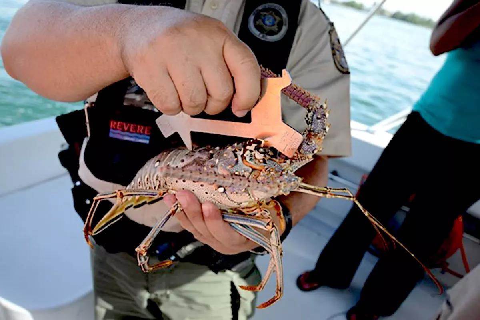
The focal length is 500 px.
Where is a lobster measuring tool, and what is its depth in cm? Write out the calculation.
Location: (252, 130)
Edge pixels: (160, 129), (297, 131)
Span in the image = √((297 - 160)² + (131 - 129)²) = 137 px
Physical span ≈ 14.6 cm
Distance = focal length · physical span / span in the image = 500 · 14.6 / 137 = 53.3 cm
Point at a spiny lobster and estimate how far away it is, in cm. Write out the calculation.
Location: (233, 188)
Edge pixels: (89, 212), (348, 190)
Span in the image = √((348 - 89)² + (212 - 190)²) = 260 px
Physical span ≈ 30.7 cm
Distance = focal length · physical span / span in the image = 500 · 30.7 / 260 = 59.0 cm
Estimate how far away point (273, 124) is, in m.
0.526
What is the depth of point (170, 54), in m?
0.433
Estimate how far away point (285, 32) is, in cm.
66.0
